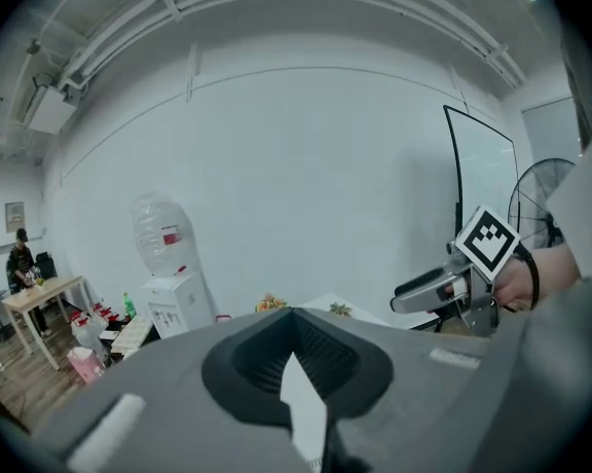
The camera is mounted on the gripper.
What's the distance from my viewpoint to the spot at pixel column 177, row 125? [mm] 756 millimetres
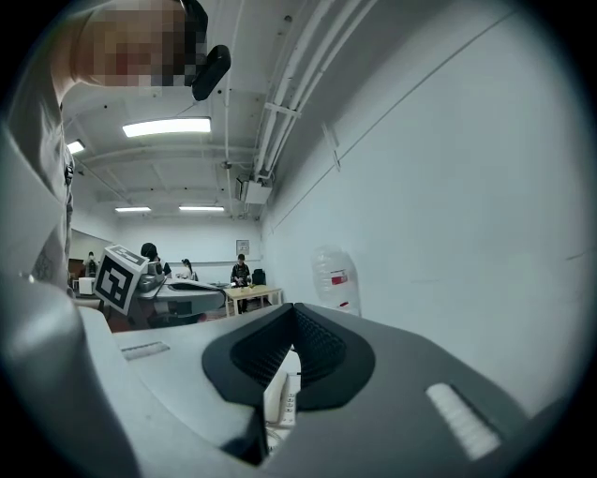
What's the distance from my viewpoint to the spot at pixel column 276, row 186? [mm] 3168 millimetres
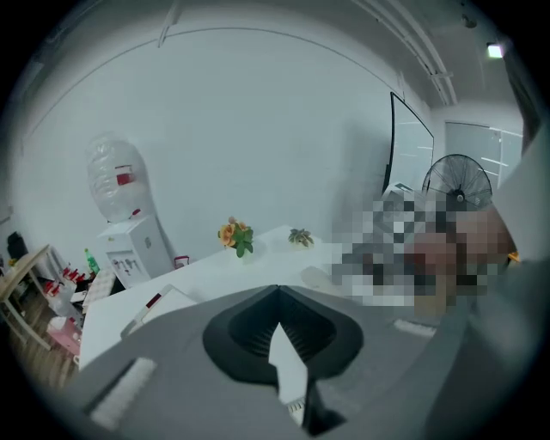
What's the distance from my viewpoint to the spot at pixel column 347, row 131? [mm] 835 millimetres
